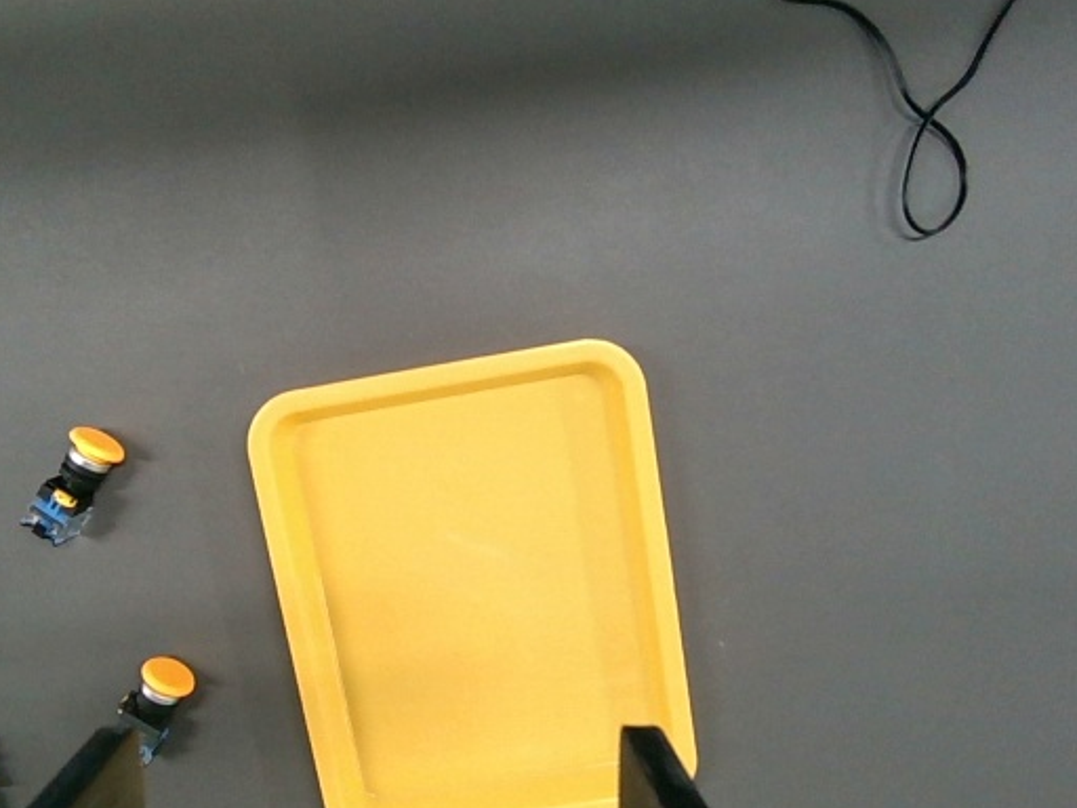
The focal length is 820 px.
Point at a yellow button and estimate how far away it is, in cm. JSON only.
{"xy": [167, 674], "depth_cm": 58.6}
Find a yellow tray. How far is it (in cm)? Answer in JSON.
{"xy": [465, 516], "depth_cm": 57.1}
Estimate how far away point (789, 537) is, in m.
0.564
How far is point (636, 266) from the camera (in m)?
0.542
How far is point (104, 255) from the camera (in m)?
0.559
